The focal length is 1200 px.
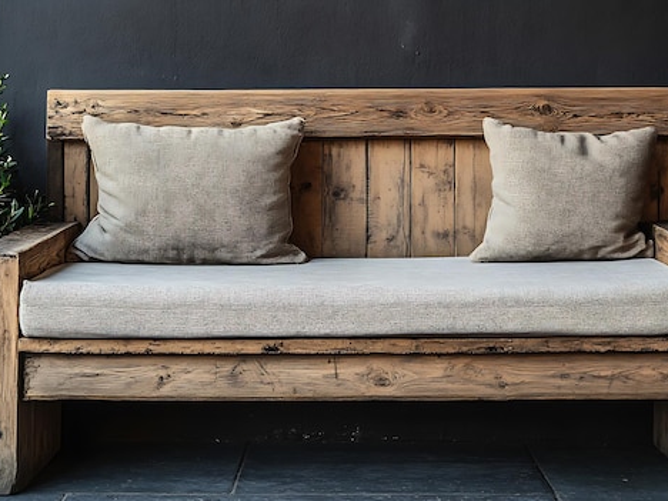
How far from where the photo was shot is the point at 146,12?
372 cm

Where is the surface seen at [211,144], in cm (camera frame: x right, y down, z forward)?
(-35, -30, 346)

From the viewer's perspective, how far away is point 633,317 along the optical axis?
2963 mm

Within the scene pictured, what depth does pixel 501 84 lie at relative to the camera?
12.2ft

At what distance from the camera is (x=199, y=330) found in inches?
117

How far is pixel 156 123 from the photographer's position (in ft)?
11.9

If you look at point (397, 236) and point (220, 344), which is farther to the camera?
point (397, 236)

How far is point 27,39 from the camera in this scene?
12.2ft

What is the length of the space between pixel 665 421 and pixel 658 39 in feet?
3.86

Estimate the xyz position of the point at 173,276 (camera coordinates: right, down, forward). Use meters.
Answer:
(-0.42, 0.07, 3.17)

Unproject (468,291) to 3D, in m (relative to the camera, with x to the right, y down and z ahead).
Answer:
(0.34, 0.10, 2.98)

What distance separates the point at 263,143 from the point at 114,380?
85cm

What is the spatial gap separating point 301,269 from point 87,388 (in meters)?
0.69

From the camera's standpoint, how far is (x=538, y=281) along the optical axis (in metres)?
3.05

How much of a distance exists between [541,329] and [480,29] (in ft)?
3.76

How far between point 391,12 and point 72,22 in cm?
99

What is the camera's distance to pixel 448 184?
12.1 feet

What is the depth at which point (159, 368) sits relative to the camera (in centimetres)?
302

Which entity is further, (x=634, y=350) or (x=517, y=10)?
(x=517, y=10)

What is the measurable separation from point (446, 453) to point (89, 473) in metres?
1.03

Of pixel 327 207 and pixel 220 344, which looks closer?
pixel 220 344
